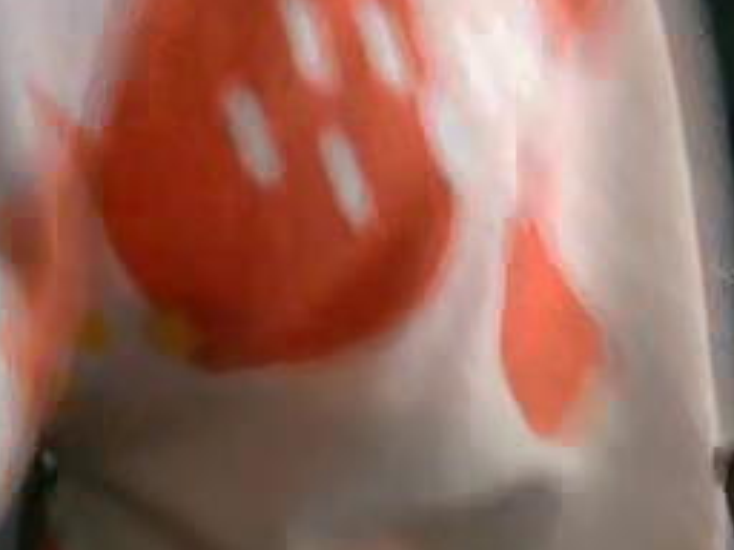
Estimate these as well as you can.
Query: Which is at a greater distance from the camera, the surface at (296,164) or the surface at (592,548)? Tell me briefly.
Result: The surface at (592,548) lies farther out.
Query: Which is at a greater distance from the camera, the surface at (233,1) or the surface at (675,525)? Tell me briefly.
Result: The surface at (675,525) lies farther out.
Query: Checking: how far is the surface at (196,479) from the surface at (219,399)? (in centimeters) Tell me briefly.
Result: 0.8 centimeters or so.
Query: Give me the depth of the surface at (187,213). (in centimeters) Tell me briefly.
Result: Depth: 8.7 centimeters.
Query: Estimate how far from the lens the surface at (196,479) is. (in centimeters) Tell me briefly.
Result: The camera is 10.0 centimeters from the surface at (196,479).
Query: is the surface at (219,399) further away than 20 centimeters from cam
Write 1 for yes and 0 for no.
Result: 0
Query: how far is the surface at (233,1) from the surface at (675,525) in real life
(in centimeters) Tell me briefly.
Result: That's roughly 7.3 centimeters.
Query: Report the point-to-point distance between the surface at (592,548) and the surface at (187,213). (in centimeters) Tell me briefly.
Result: Approximately 5.6 centimeters.
